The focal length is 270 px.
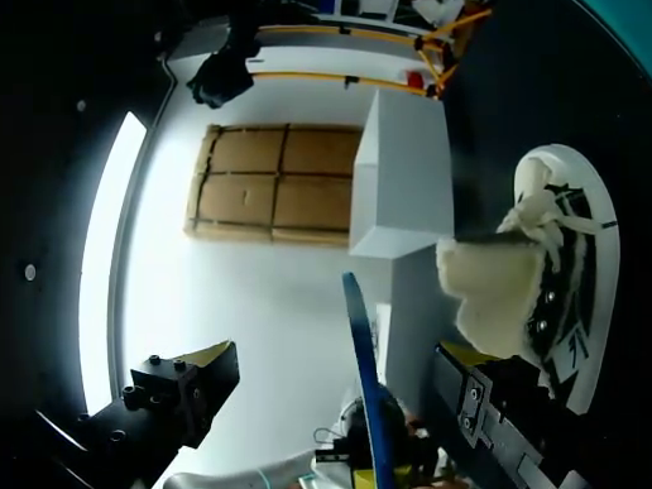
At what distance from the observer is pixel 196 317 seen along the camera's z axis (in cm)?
153.0

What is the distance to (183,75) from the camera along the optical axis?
68.31 inches

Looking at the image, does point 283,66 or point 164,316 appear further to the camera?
point 283,66

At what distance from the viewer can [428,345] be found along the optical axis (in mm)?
467

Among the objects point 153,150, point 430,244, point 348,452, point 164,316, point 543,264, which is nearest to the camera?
point 543,264

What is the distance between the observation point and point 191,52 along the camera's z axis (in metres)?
1.524

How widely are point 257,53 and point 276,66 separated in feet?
0.898

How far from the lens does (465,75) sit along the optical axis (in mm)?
355

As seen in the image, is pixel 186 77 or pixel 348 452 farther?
pixel 186 77

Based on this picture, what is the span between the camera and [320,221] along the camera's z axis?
1546 millimetres

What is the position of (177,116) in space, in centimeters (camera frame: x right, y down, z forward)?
(-124.0, -106.4, 179.8)

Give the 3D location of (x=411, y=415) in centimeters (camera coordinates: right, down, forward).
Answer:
(18.7, 38.1, 48.9)

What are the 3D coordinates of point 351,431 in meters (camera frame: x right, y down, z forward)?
(0.026, 0.204, 0.241)

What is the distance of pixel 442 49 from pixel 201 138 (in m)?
1.985

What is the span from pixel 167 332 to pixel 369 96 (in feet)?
7.254

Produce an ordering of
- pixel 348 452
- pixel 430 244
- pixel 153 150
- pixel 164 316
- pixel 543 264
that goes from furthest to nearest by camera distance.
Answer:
pixel 153 150 > pixel 164 316 > pixel 430 244 > pixel 348 452 > pixel 543 264

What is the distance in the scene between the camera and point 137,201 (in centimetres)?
167.6

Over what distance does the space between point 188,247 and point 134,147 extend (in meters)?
0.813

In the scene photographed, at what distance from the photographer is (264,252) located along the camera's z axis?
5.301 feet

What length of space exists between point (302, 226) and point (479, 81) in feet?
4.254

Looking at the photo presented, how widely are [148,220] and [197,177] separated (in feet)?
1.688

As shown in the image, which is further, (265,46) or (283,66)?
(283,66)

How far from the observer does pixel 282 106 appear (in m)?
1.800
